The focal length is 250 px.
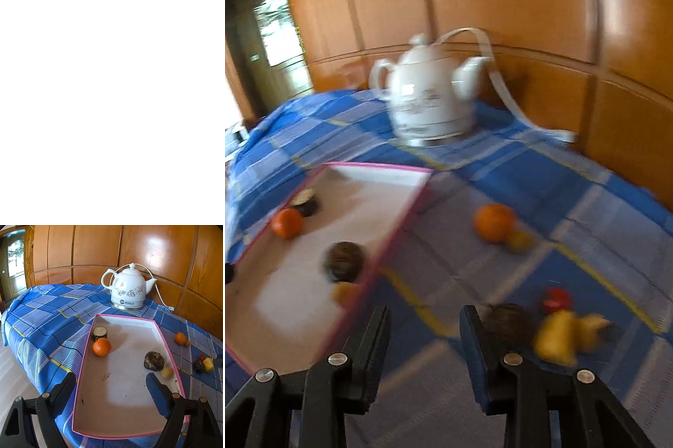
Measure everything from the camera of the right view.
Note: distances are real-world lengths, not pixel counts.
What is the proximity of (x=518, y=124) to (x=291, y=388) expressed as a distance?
0.525m

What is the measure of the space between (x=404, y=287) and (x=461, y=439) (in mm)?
150

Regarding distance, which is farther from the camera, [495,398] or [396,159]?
[396,159]

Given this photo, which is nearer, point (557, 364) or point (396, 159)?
point (557, 364)

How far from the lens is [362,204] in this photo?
0.318 m

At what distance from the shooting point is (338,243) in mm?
239

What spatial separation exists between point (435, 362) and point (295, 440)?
0.156 metres

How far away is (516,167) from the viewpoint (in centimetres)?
35.6

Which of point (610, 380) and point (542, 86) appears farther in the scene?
point (542, 86)

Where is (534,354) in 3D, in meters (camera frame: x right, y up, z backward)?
(0.076, -0.108, -0.182)

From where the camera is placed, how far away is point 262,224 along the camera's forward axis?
0.318 metres

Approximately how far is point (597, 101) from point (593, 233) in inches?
9.51

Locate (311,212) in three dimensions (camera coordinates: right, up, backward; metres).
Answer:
(-0.192, 0.019, -0.311)

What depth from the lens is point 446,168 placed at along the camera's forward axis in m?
0.361

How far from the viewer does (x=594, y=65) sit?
296 mm

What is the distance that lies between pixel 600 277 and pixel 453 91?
335 millimetres

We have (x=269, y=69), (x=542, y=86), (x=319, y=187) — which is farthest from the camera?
(x=269, y=69)

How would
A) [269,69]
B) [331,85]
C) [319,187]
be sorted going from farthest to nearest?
[269,69] → [331,85] → [319,187]

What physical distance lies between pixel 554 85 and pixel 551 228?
284 millimetres

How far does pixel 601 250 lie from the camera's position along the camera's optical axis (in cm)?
25.1

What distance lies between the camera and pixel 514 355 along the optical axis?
76 millimetres

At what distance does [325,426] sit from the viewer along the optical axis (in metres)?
0.040

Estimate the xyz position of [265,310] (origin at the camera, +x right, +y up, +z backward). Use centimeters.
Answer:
(-20.4, -9.4, -21.0)
